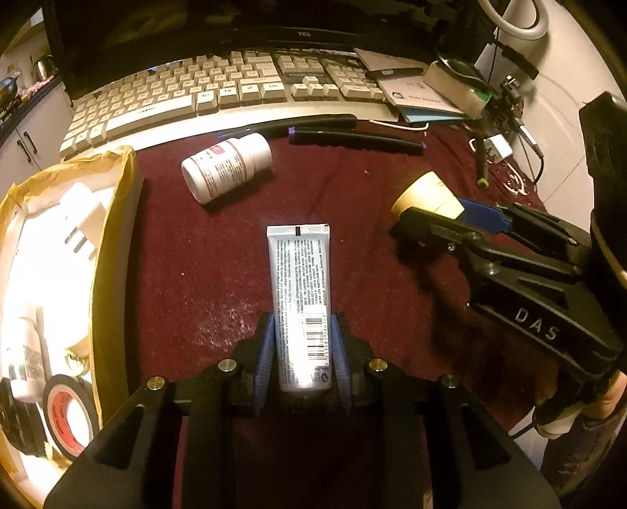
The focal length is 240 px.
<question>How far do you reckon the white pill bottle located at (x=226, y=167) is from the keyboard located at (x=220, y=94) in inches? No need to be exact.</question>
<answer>5 inches</answer>
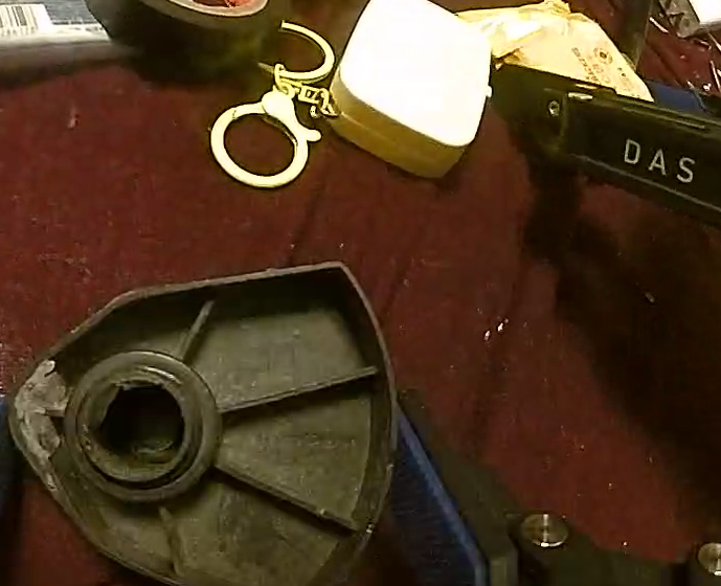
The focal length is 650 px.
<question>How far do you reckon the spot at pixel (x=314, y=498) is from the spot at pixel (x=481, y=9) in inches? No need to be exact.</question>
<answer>9 inches</answer>
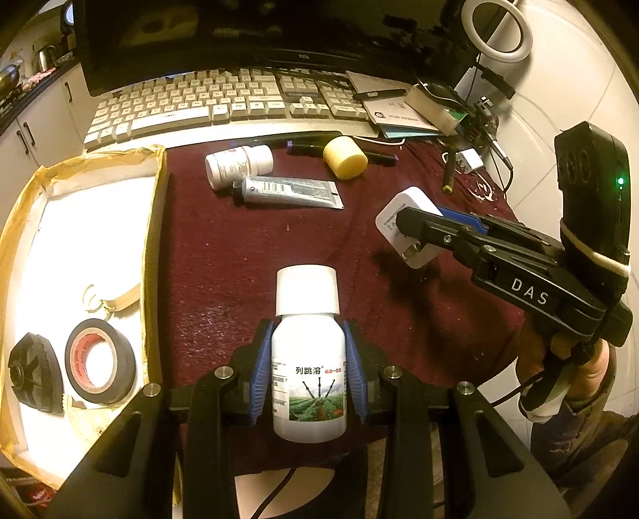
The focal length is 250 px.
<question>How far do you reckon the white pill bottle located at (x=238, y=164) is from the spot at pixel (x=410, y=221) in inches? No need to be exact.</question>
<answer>6 inches</answer>
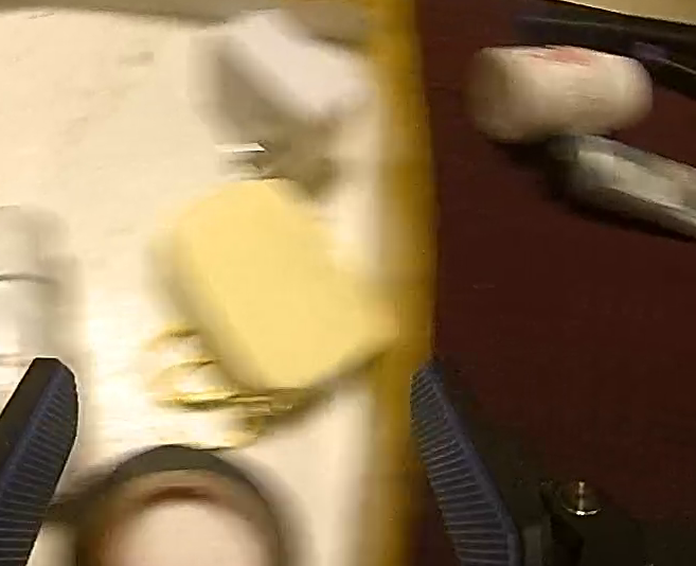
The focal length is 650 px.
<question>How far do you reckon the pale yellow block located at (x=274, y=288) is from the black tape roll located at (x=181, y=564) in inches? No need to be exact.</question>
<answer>3 inches</answer>
